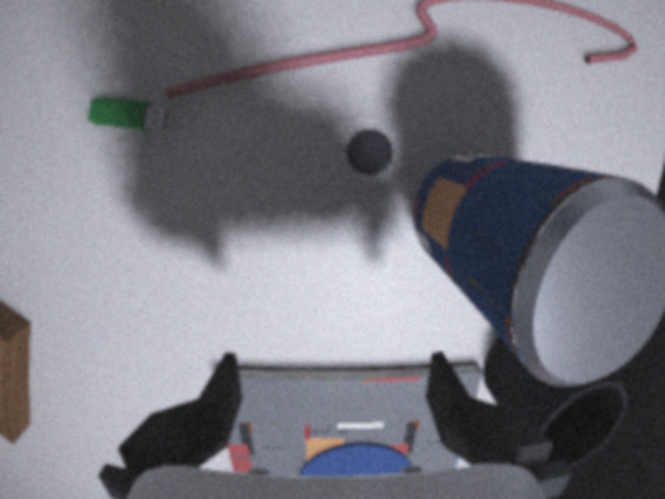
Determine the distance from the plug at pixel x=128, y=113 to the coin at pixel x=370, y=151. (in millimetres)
My estimate is 131 millimetres.
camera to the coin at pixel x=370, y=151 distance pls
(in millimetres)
About 189 millimetres.
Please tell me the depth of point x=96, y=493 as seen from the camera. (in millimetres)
Roughly 267 millimetres from the viewpoint.
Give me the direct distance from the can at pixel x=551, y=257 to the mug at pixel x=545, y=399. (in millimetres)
~125 millimetres
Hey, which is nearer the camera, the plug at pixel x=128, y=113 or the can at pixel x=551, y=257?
The can is nearer the lens.
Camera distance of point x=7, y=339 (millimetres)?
Maybe 184 millimetres.
